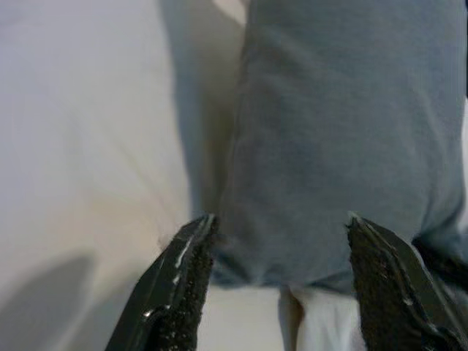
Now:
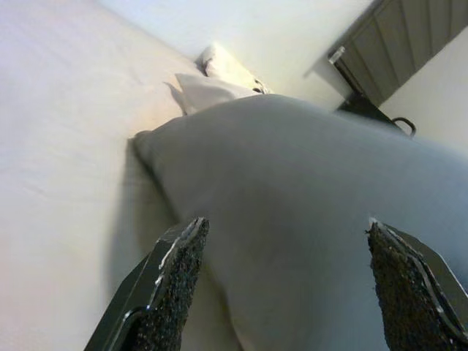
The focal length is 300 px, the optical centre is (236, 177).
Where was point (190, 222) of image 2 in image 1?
on the gripper
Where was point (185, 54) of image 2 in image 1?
out of view
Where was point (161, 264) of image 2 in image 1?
on the gripper
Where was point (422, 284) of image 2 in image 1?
on the gripper
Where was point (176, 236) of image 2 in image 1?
on the gripper
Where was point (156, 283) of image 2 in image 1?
on the gripper
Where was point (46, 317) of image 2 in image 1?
[47, 207]
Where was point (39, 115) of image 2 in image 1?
out of view
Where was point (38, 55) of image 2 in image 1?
out of view
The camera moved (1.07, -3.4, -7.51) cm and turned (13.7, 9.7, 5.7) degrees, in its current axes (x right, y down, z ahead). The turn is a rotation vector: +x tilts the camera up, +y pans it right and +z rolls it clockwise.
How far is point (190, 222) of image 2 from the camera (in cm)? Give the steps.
Same point in image 1: it moves with the camera, so can't triangulate
Depth by eye ≈ 10.7 cm
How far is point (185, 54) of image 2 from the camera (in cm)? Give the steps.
Same point in image 1: out of view, so can't triangulate
Depth by eye ≈ 91.4 cm
